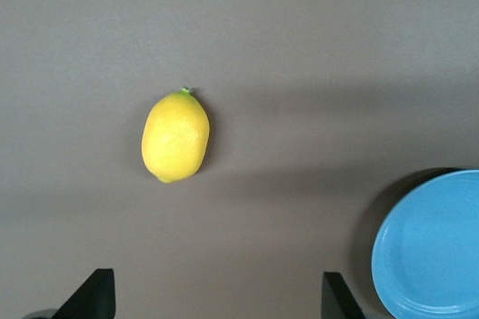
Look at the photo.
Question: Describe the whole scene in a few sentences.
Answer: A yellow lemon rests on a plain grey surface, and part of a round blue plate shows at the right edge. Two dark gripper fingers reach in from the bottom of the picture, and soft shadows fall across the surface.

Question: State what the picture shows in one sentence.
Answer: The picture shows a yellow lemon and part of a blue plate on a grey surface, with two dark gripper fingers at the bottom edge.

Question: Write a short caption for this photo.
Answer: Lemon and blue plate on grey

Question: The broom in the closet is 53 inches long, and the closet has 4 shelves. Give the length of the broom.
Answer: 53 inches

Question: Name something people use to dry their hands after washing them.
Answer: A towel

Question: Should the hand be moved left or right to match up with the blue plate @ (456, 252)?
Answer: right

